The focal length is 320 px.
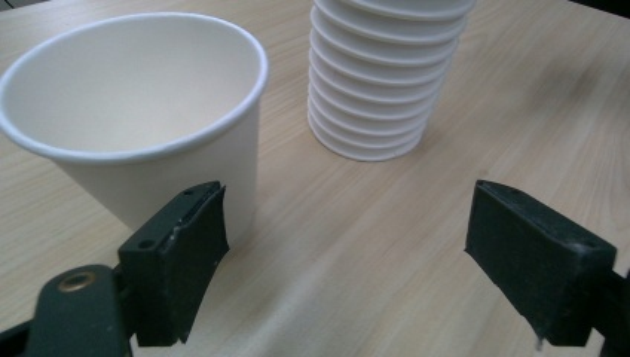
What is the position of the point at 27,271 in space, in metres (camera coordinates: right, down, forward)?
(-0.143, 0.046, 0.159)

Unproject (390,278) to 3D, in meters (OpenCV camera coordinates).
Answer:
(0.039, 0.053, 0.169)

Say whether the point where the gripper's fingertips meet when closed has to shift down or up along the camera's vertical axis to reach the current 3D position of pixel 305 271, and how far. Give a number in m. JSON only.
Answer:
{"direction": "down", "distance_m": 0.041}

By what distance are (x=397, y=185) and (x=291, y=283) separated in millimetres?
93

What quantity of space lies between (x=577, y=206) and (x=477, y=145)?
7.2cm

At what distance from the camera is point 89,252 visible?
0.550ft

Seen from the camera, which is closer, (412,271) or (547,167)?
(412,271)

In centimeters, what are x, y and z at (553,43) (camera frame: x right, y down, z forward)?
(26.1, -14.8, 35.0)

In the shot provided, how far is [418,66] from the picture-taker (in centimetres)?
17.2

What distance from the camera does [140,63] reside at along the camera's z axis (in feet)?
0.500

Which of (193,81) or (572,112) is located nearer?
(193,81)

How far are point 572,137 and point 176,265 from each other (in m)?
0.300

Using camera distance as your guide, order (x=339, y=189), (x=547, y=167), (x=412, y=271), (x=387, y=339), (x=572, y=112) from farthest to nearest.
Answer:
(x=572, y=112) > (x=547, y=167) > (x=339, y=189) > (x=412, y=271) > (x=387, y=339)

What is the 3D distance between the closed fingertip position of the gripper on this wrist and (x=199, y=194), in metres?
0.049

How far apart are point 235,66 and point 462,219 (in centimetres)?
15.5

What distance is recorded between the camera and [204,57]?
155mm

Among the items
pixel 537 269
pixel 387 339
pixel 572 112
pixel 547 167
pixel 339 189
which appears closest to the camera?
pixel 537 269

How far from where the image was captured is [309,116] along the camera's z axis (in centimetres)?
23.1

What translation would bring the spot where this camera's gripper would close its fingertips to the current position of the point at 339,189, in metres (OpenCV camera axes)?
(0.006, -0.001, 0.091)

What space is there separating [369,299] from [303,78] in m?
0.193

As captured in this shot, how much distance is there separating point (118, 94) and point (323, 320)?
14.5 cm

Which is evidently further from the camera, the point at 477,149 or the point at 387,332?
the point at 477,149

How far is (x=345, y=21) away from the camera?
0.513 ft

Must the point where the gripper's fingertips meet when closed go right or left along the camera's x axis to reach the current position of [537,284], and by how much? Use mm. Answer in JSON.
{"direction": "right", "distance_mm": 38}

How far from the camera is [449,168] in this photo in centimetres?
22.1

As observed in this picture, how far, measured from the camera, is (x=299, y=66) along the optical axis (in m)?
0.291

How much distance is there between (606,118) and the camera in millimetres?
270
